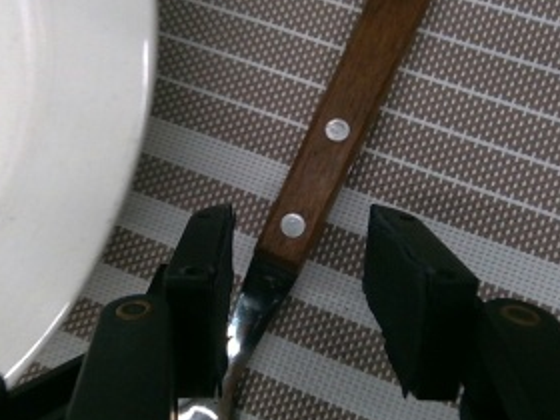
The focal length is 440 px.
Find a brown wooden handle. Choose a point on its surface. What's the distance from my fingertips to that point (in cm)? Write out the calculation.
Where the fingertips would meet: at (291, 231), depth ~ 11.2 cm
Brown wooden handle: at (383, 25), depth ~ 9.9 cm
Ahead = object depth - fingertip depth = 9.9 - 11.2 = -1.3 cm
Right of the fingertips ~ 2.0 cm
Down from the fingertips ~ -4.8 cm
Straight-line distance = sqrt(ahead**2 + right**2 + down**2) = sqrt((-1.3)**2 + 2.0**2 + (-4.8)**2) = 5.4 cm
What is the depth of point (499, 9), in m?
0.122
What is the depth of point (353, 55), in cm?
9.8
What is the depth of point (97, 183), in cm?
9.4
